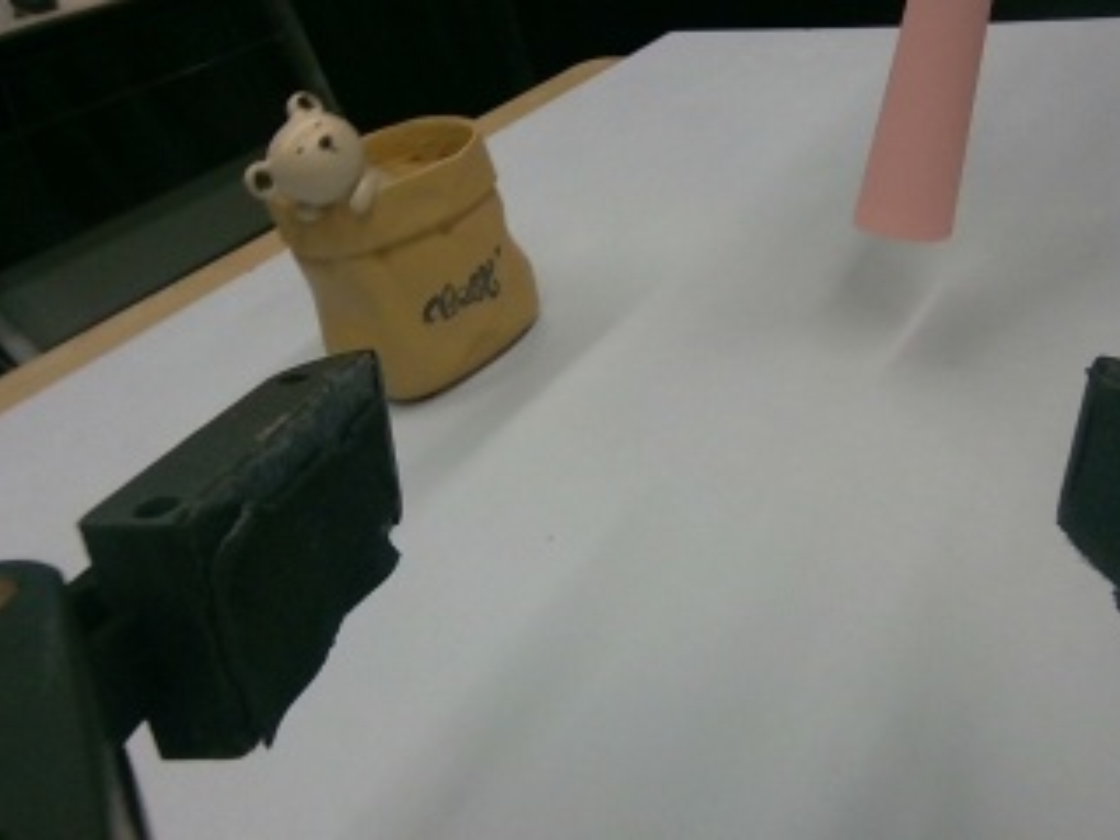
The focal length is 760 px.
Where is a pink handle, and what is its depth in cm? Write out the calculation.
Position in the image: (915, 166)
Edges: (884, 109), (967, 124)
Span in pixels = √((967 − 884)² + (124 − 109)²) = 84 px
Physical span ≈ 2.4 cm
Distance from the camera = focal length × physical span ÷ span in pixels = 760 × 2.4 ÷ 84 = 21.7 cm
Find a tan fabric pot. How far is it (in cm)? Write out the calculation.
Position in the image: (414, 267)
Edges: (318, 299), (505, 220)
Span in pixels = √((505 − 318)² + (299 − 220)²) = 203 px
Physical span ≈ 7.1 cm
Distance from the camera = focal length × physical span ÷ span in pixels = 760 × 7.1 ÷ 203 = 26.6 cm
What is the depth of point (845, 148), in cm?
39.3
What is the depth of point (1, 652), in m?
0.055
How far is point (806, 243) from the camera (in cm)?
32.4
